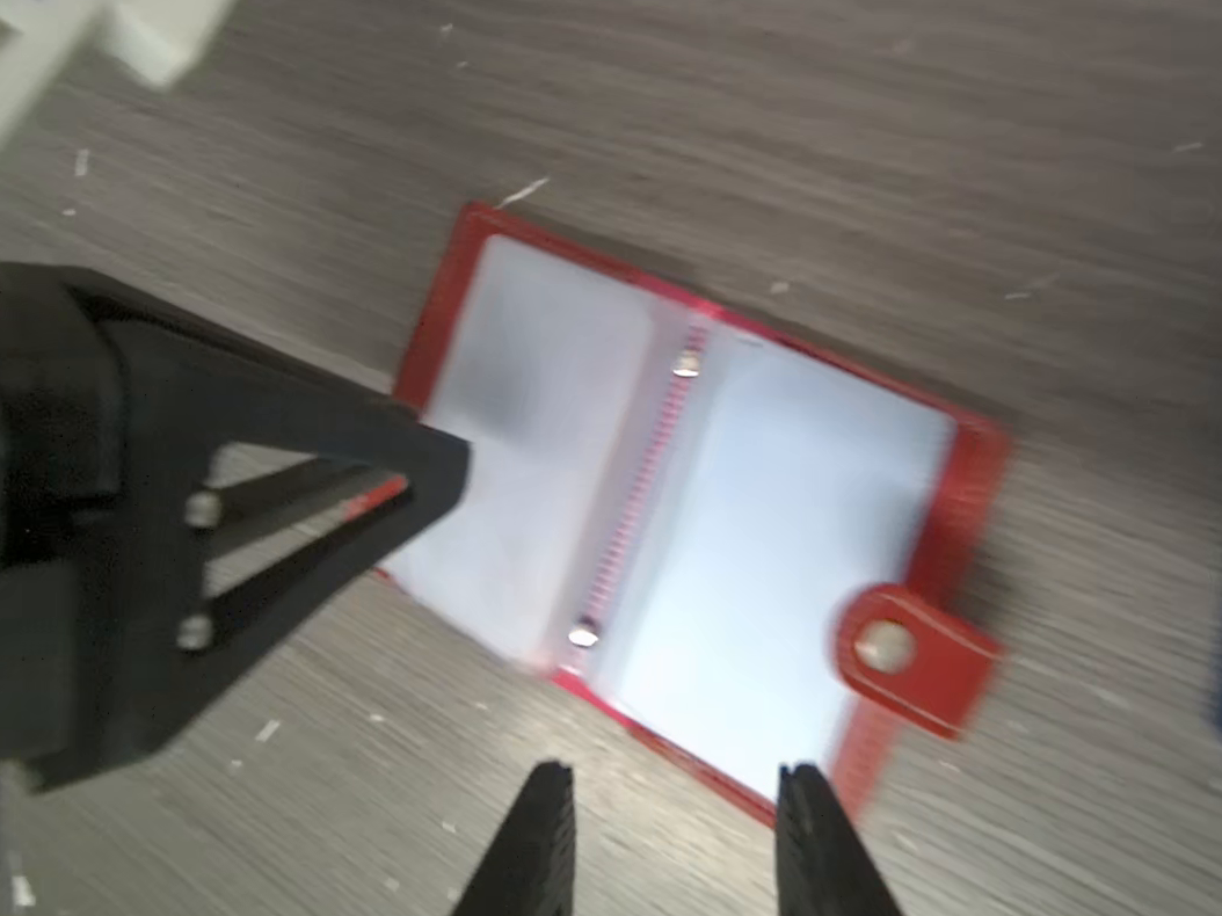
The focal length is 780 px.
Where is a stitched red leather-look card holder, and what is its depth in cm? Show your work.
Location: (706, 539)
Endpoints: (609, 712), (775, 329)
Apparent span = √((775 - 609)² + (712 - 329)²) = 417 px
Physical span ≈ 10.1 cm
Depth = focal length · physical span / apparent span = 780 · 10.1 / 417 = 18.9 cm
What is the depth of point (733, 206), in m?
0.203
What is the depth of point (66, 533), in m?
0.109
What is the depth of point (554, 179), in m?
0.222
